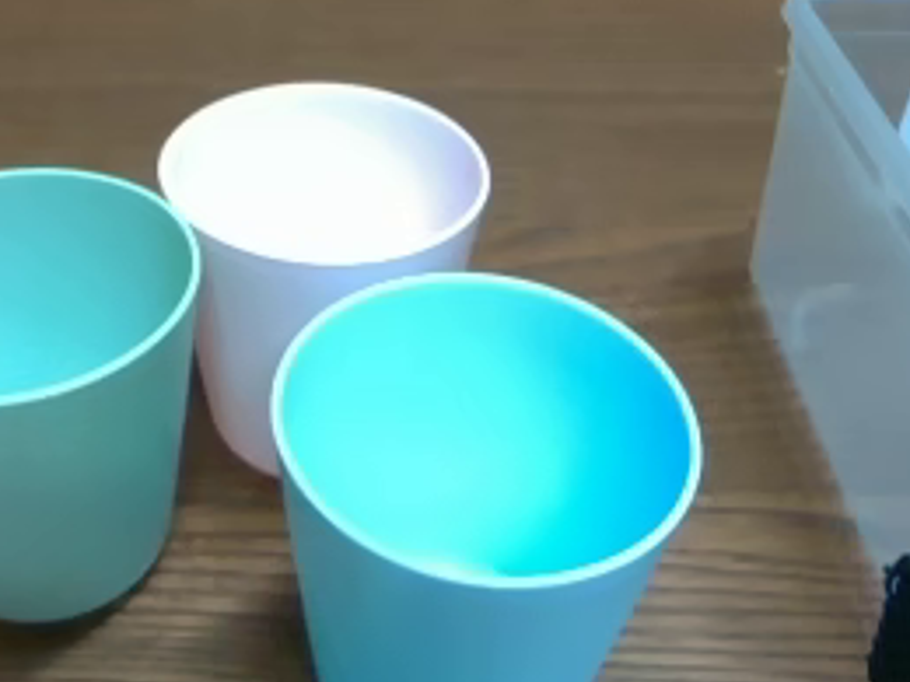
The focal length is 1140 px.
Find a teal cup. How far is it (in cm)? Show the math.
Position in the image: (1, 295)
Opposite edges: (5, 173), (5, 617)
Apparent span = 617 − 173 = 444 px
Actual span ≈ 9.9 cm
Depth = focal length × actual span / apparent span = 1140 × 9.9 / 444 = 25.4 cm
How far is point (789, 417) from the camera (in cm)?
32.2
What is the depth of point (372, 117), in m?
0.296
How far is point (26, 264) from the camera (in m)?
0.273
